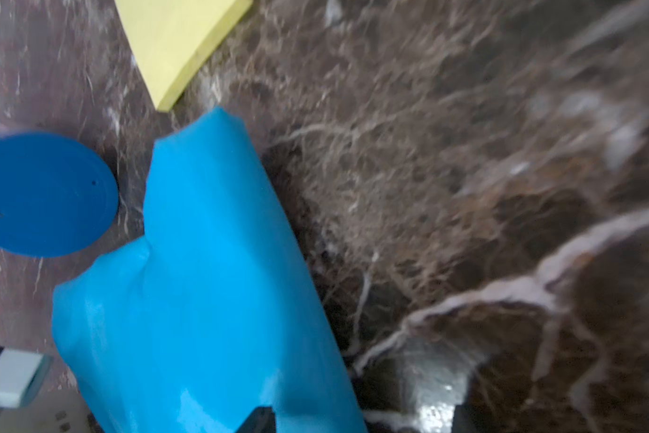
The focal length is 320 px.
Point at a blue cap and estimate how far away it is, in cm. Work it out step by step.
Position in the image: (35, 189)
Edge pixels: (34, 131), (34, 256)
Size in pixels = 256 - 131 = 125 px
Real size ≈ 6.6 cm
Depth = focal length * real size / size in pixels = 320 * 6.6 / 125 = 16.9 cm
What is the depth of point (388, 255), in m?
0.108
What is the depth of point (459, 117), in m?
0.090
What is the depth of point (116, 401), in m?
0.184
